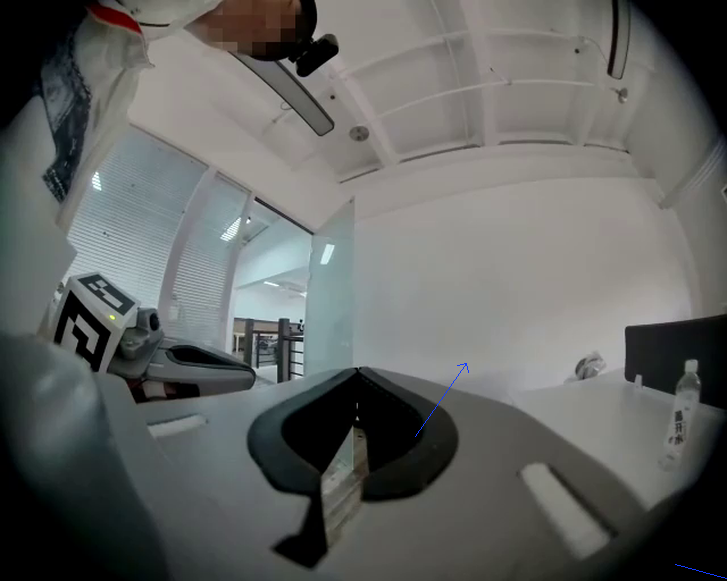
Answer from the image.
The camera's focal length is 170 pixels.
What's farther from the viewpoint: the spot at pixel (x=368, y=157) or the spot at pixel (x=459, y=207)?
The spot at pixel (x=368, y=157)
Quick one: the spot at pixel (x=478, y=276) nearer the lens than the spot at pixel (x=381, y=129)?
Yes
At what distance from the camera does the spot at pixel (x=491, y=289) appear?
1.19 m
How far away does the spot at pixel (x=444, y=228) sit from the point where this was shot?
1.49 m
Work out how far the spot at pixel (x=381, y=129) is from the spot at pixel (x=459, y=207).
1.37 m
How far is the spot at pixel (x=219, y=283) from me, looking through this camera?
1.01 m
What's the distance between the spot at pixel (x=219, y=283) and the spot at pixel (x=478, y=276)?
1.99 m
